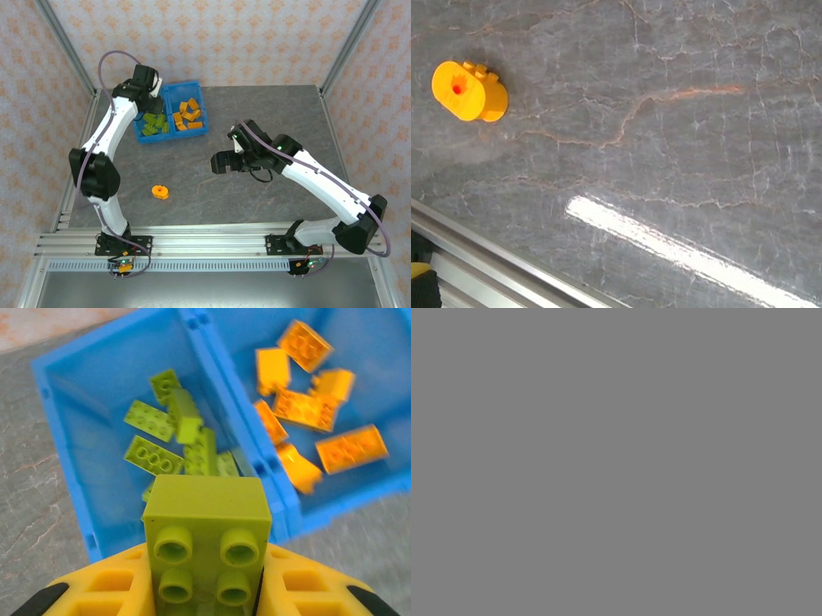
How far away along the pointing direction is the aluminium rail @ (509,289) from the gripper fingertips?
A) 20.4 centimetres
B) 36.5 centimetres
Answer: A)
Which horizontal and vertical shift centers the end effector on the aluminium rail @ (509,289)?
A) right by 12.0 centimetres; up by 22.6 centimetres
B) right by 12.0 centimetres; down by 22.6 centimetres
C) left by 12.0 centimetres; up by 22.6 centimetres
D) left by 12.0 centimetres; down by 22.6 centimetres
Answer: D)
